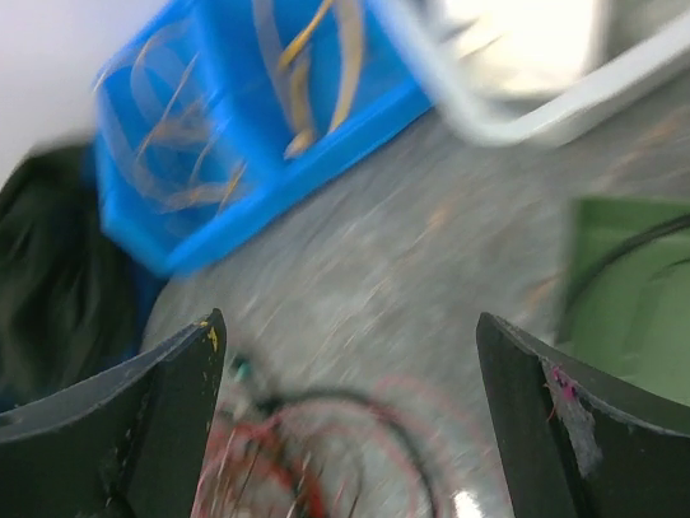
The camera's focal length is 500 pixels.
Of the two, the spot at pixel 103,178 and the spot at pixel 522,461, which one is farther back? Reply in plain English.
Answer: For the spot at pixel 103,178 versus the spot at pixel 522,461, the deeper object is the spot at pixel 103,178.
Find the real distance, not the image one, between the spot at pixel 439,294 and the spot at pixel 474,265. Use centimetres. Reply in plain English.
Answer: The direct distance between the spot at pixel 439,294 and the spot at pixel 474,265 works out to 3.4 cm.
The spot at pixel 474,265: less than 60 cm from camera? (yes/no)
Answer: Yes
